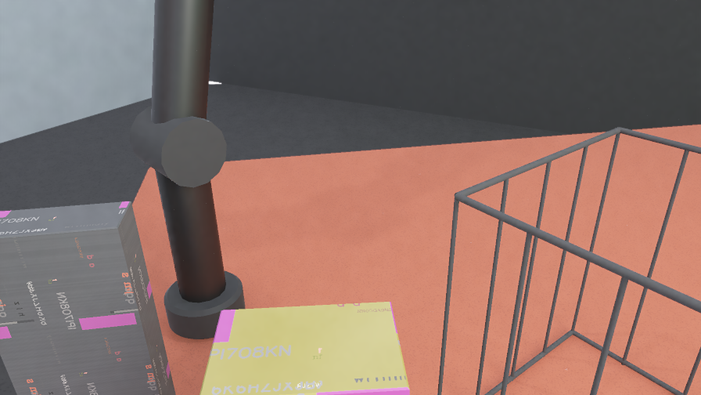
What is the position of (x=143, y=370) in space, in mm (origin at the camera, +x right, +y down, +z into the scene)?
(-145, 121, 356)

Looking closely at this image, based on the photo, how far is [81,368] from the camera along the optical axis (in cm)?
34.7

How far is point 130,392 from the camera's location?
362 mm

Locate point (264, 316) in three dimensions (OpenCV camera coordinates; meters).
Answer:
(-0.043, 0.060, 0.257)

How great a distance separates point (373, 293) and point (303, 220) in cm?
18.9

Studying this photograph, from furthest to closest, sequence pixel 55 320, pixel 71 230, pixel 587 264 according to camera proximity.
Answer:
pixel 587 264
pixel 55 320
pixel 71 230

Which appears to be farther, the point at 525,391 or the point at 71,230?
the point at 525,391

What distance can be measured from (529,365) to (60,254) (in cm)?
38.2

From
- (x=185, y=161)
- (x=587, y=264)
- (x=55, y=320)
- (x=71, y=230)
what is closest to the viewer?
(x=71, y=230)

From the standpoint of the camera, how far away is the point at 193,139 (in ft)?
1.361

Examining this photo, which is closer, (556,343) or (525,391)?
(525,391)

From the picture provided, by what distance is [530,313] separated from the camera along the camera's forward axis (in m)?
0.521

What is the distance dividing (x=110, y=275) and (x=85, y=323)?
0.042 metres

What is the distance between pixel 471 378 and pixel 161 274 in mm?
366

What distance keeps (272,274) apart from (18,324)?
0.959ft

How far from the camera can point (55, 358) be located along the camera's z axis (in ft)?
1.115

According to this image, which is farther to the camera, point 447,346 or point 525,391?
point 447,346

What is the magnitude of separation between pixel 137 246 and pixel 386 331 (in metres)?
0.192

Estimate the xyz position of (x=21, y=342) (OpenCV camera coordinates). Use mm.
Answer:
(-214, 94, 330)

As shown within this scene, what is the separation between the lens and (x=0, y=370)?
1488 mm

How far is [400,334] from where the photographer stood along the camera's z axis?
49.7 cm

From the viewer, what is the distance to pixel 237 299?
500 millimetres

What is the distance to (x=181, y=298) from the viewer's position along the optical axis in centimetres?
49.5
